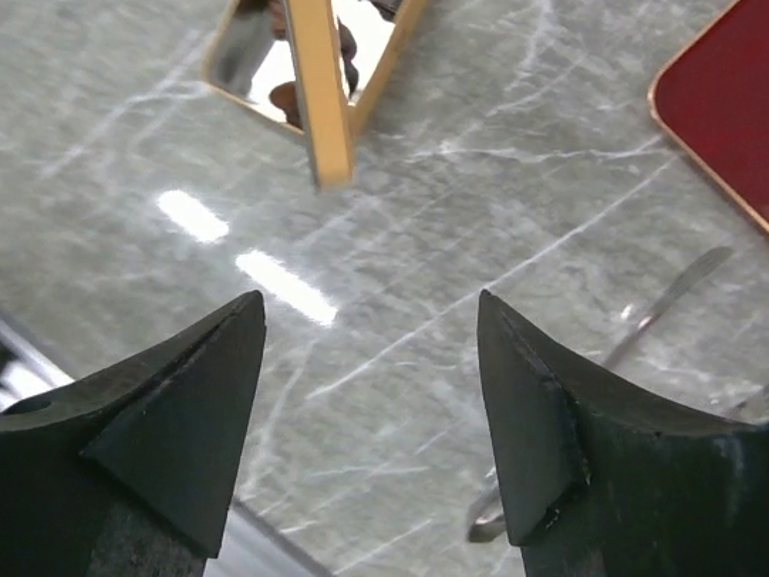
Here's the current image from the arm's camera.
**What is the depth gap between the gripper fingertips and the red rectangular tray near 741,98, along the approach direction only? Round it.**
24 centimeters.

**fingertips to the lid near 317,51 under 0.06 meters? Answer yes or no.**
No.

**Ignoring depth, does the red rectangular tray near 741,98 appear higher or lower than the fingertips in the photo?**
Higher.

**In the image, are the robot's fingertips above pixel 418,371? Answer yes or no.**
Yes.

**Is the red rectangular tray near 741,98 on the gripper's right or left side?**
Right.

